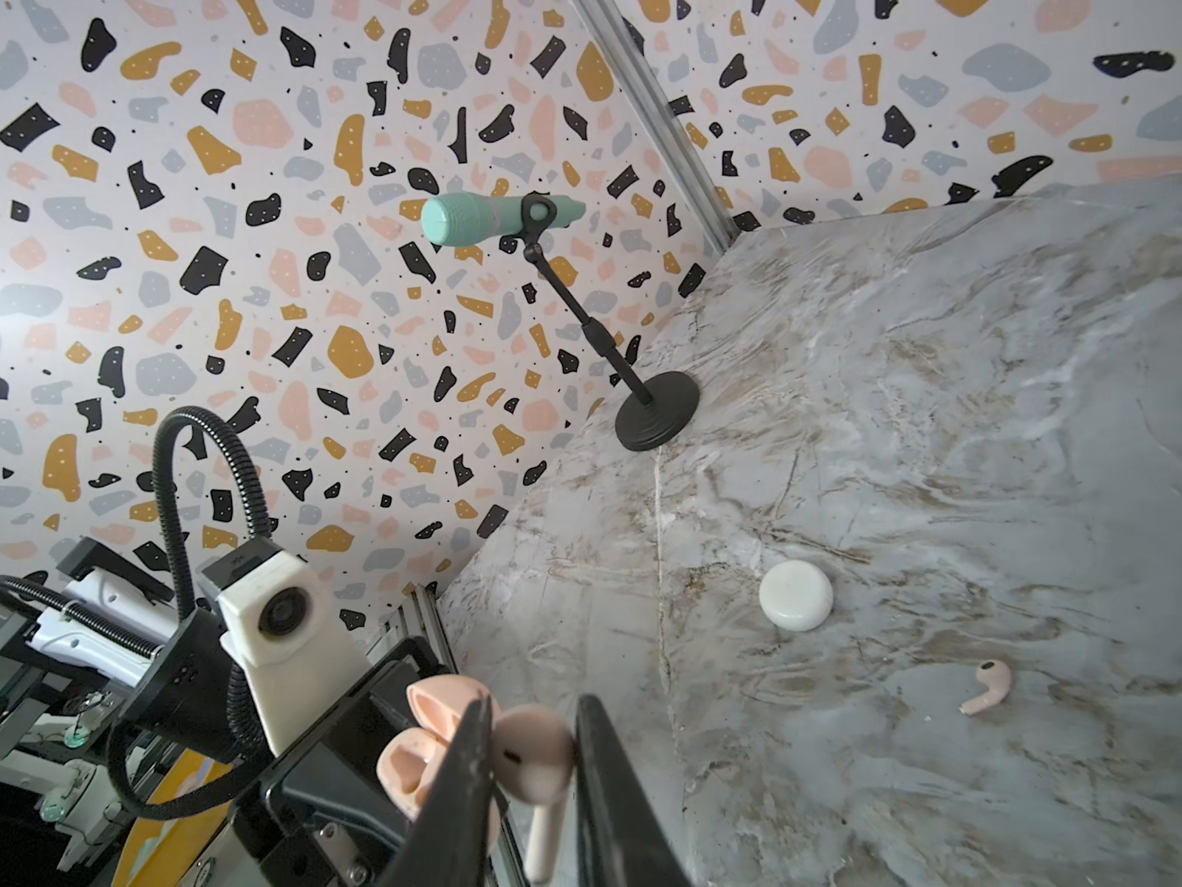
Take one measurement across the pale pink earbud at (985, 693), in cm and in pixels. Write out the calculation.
True size ~ 2.9 cm
Edges: (977, 713), (1001, 662)
Size in pixels = sqrt((1001 - 977)**2 + (713 - 662)**2) = 56 px
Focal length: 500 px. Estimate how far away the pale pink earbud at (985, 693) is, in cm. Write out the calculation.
Depth = focal length * true size / size in pixels = 500 * 2.9 / 56 = 25.9 cm
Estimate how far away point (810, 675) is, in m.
0.34
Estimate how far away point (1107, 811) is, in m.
0.22
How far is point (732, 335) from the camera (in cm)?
63.2
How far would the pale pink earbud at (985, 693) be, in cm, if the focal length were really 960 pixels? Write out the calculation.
Depth = focal length * true size / size in pixels = 960 * 2.9 / 56 = 49.7 cm
